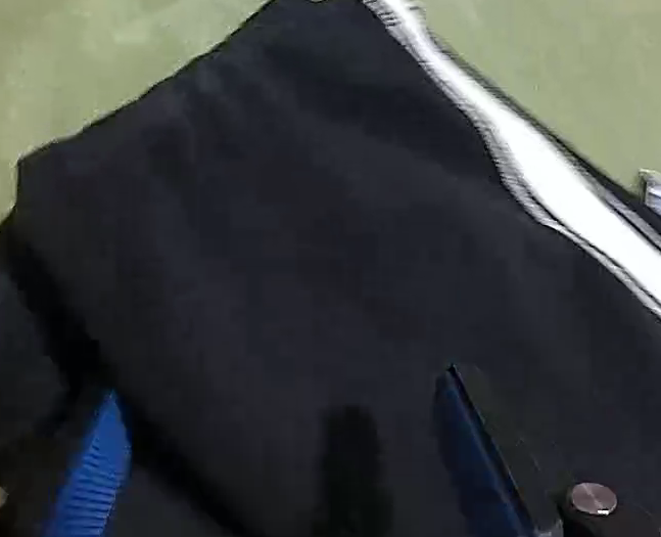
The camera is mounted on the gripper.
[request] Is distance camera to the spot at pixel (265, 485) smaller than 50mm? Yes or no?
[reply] no
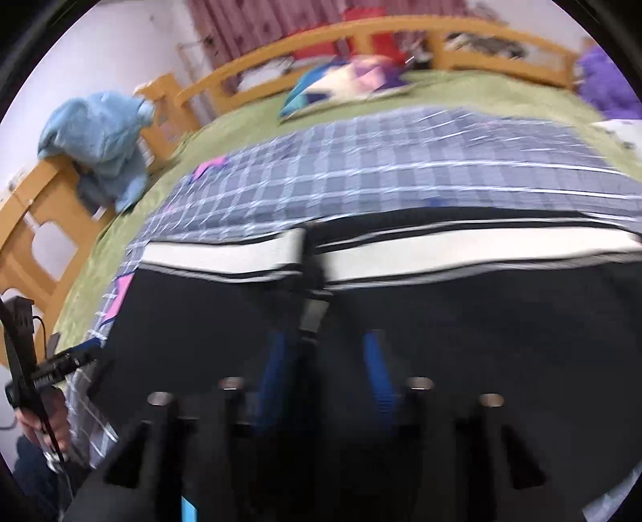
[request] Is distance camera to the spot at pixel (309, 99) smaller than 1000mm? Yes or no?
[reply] yes
